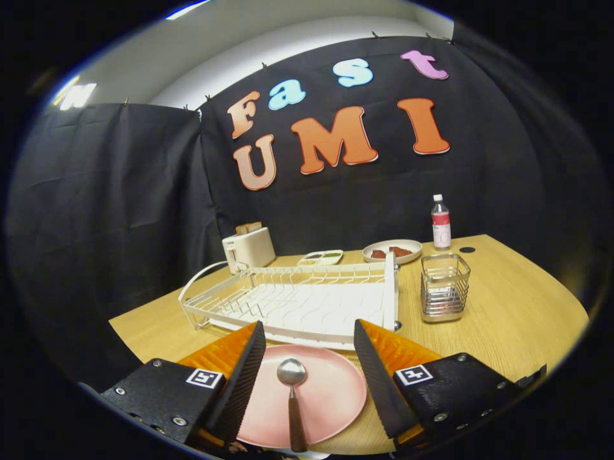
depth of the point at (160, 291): 0.851 m
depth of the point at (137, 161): 0.810 m
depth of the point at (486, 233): 0.601 m
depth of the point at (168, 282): 0.892 m
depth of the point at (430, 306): 0.248 m
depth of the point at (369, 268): 0.414 m
